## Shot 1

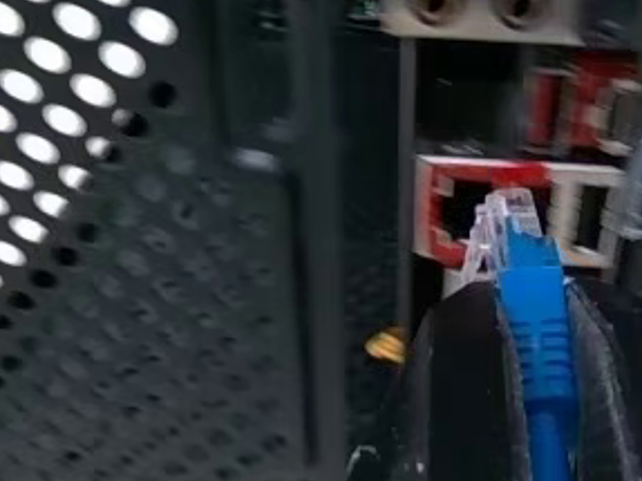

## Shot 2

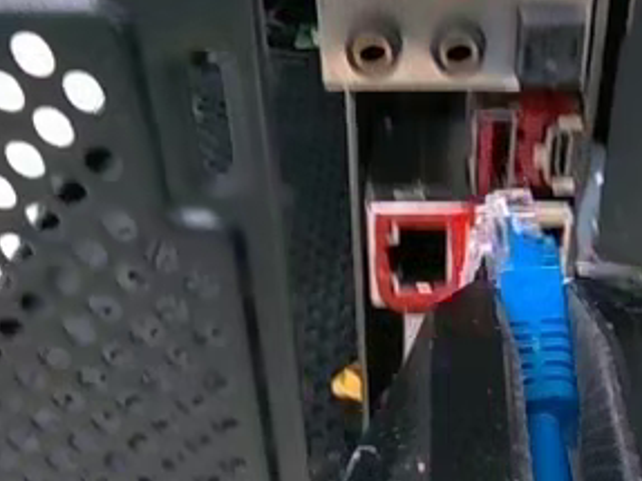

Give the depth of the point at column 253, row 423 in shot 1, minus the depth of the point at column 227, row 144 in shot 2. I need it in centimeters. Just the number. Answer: 4.3
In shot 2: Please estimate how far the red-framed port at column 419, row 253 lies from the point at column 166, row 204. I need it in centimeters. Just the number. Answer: 4.2
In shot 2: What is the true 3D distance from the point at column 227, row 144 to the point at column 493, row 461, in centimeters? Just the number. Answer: 8.7
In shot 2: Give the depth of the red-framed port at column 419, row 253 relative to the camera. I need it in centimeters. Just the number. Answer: 14.9
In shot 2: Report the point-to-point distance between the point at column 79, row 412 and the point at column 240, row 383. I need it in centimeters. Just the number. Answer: 3.2
